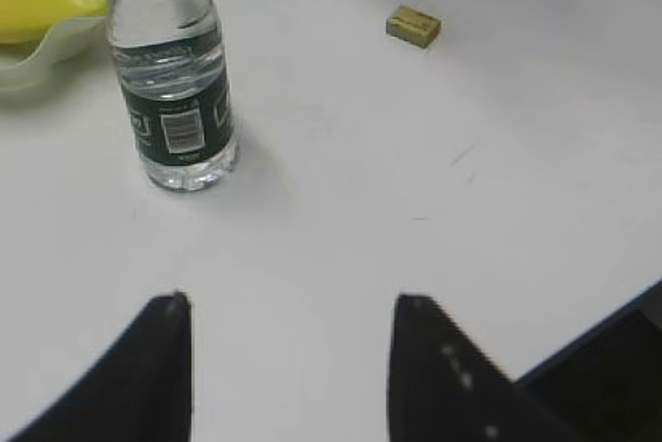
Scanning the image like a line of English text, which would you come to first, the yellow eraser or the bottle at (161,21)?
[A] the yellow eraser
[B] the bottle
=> [B]
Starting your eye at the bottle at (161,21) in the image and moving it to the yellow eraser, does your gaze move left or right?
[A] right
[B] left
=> [A]
